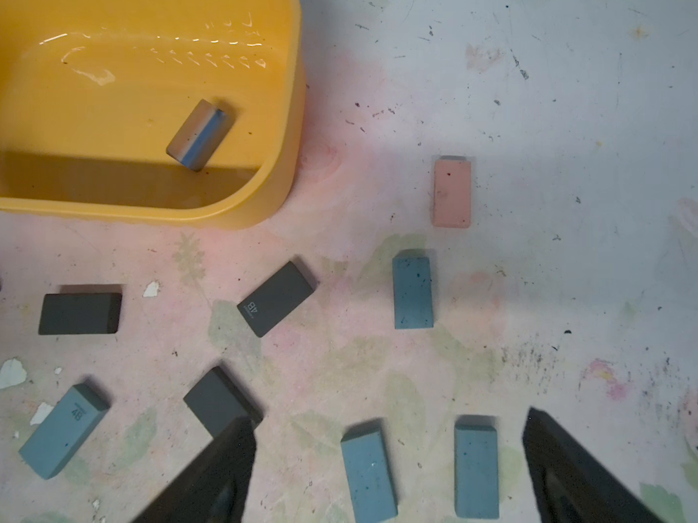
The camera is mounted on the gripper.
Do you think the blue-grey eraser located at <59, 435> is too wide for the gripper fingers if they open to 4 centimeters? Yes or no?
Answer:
No
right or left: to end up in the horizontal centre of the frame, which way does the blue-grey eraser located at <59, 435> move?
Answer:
Right
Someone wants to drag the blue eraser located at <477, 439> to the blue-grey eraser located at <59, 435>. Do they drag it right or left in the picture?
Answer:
Left
